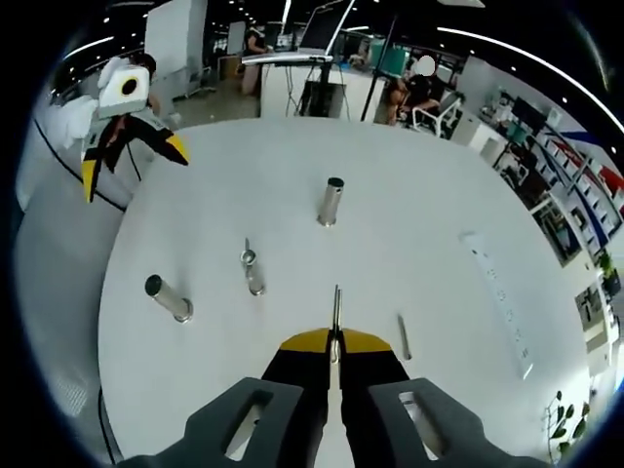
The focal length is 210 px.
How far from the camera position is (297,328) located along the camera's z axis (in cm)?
19.1

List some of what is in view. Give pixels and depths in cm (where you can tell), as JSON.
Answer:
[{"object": "spare cotter pin", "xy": [402, 336], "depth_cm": 20.0}, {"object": "slim metal cotter pin", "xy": [336, 310]}]

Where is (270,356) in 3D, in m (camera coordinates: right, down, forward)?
(-0.050, 0.111, 0.168)

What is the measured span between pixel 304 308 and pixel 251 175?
0.23 m

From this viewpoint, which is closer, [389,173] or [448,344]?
[448,344]

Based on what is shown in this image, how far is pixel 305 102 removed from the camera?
6.146 feet

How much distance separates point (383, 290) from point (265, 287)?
0.13 meters

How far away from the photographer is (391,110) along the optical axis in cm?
177.0

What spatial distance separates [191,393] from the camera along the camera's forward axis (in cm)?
12.4

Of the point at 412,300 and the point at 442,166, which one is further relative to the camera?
the point at 442,166

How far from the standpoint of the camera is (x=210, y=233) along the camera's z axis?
23.8cm

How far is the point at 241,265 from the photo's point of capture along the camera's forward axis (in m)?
0.22

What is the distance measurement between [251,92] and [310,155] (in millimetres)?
3506

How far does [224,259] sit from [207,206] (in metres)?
0.10

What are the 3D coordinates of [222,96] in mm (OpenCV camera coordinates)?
(-1823, -2571, 2753)

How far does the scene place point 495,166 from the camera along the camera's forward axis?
8.606ft

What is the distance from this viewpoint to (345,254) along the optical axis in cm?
25.4

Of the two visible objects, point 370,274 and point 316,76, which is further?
point 316,76
